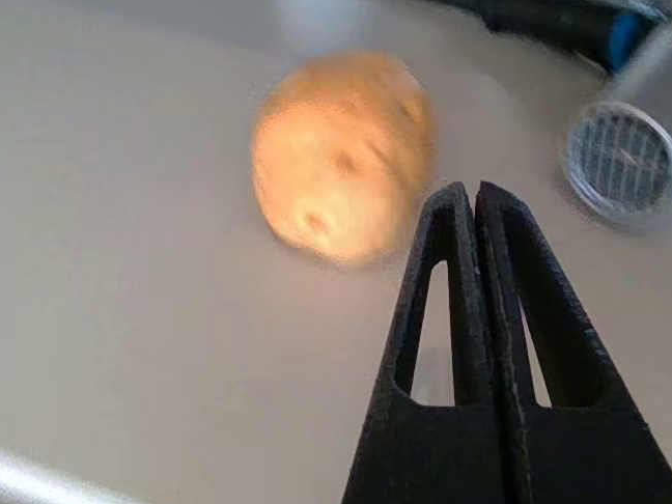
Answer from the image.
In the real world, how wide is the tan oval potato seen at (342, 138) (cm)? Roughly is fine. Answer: Around 6cm
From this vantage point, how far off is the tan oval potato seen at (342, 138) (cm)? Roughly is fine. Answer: Around 21cm
